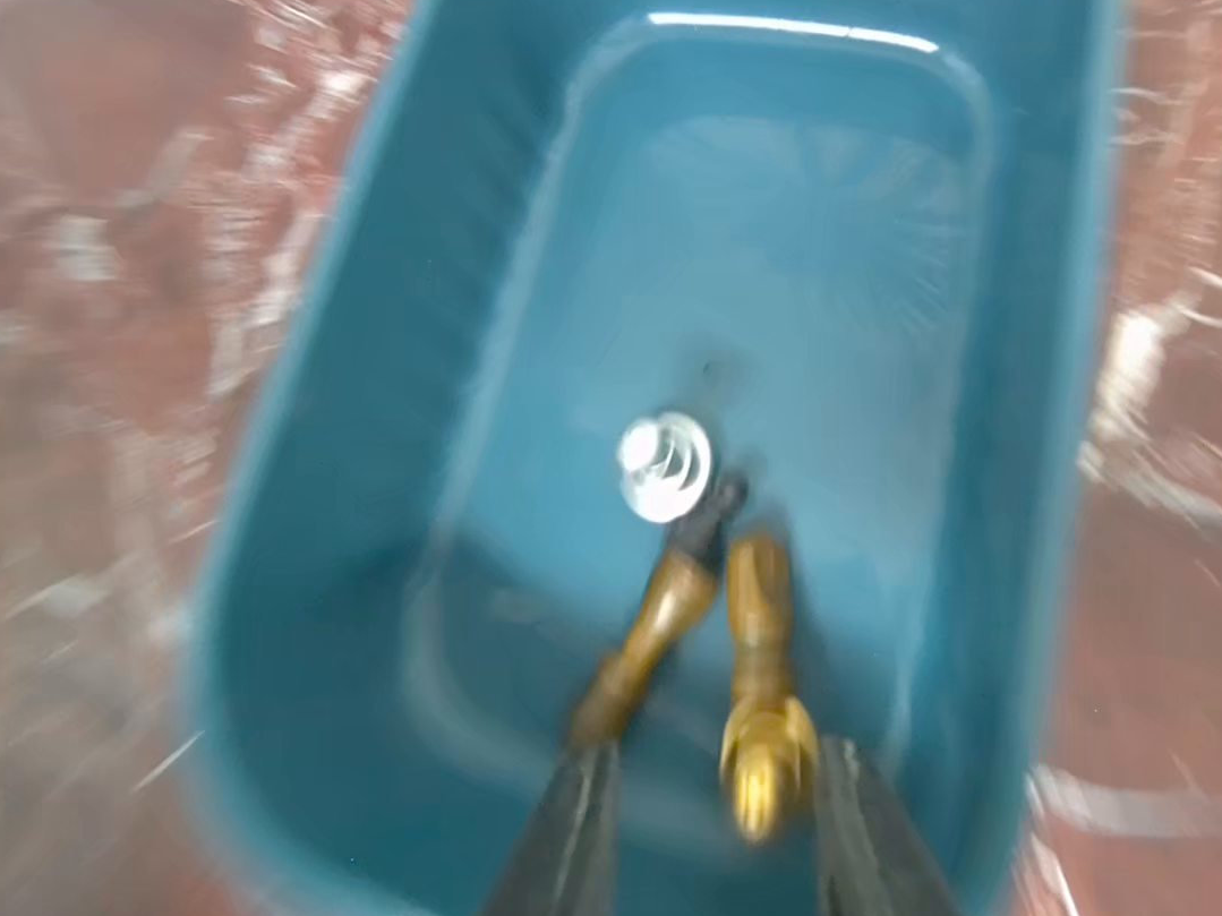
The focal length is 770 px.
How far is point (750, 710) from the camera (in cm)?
17.9
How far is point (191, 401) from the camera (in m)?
0.251
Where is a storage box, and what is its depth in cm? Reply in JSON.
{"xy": [394, 337], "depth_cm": 19.6}
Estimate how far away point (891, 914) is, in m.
0.067
